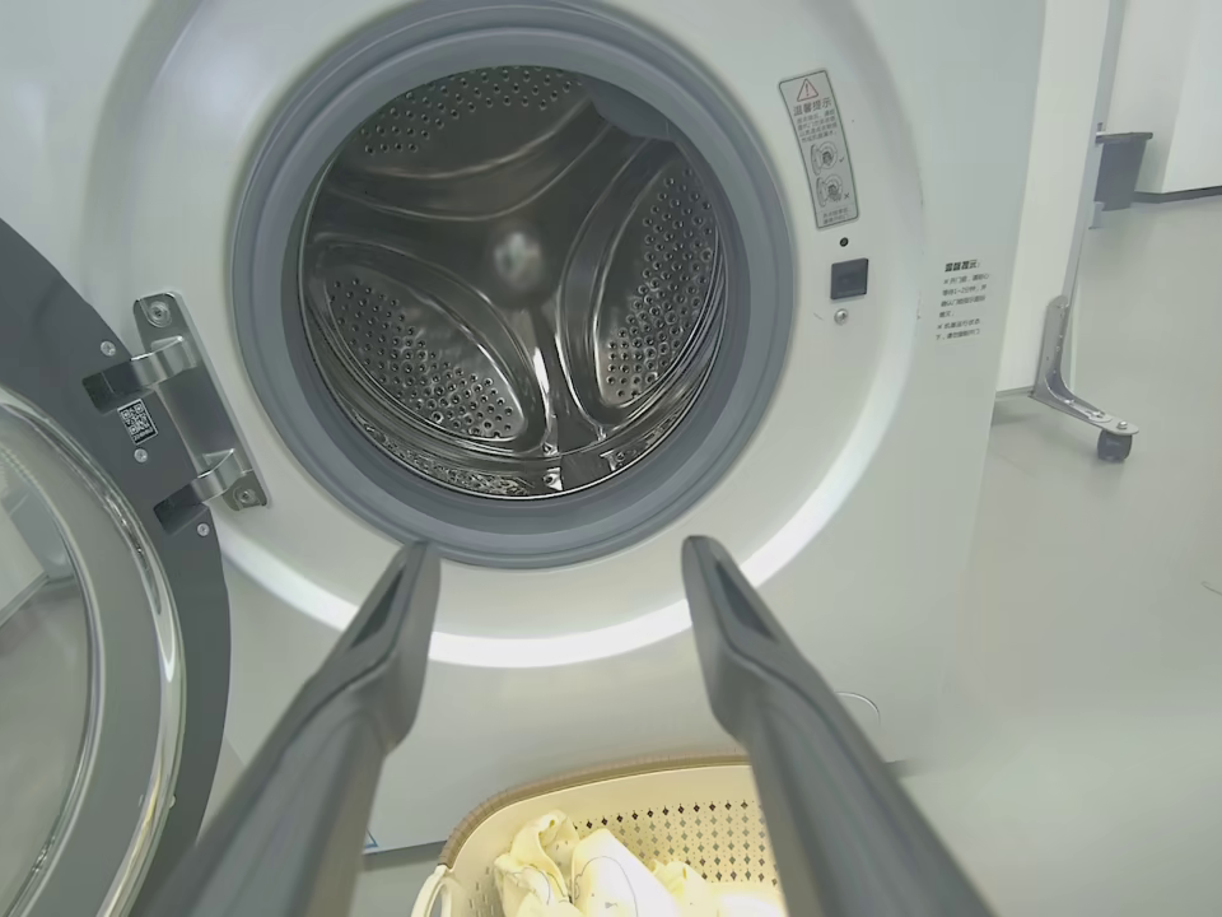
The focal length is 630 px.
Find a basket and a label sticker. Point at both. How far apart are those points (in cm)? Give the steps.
Basket: pixel (676, 804), depth ≈ 48.8 cm
Label sticker: pixel (806, 91), depth ≈ 32.3 cm
Difference across the image ≈ 45.8 cm
Depth difference = 48.8 − 32.3 = 16.5 cm
Straight-line distance = √(difference across the image² + depth difference²) = √(45.8² + 16.5²) = 48.7 cm
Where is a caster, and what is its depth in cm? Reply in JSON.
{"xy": [1111, 443], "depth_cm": 96.5}
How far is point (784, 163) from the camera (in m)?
0.344
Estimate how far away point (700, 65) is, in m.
0.314
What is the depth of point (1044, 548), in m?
0.827
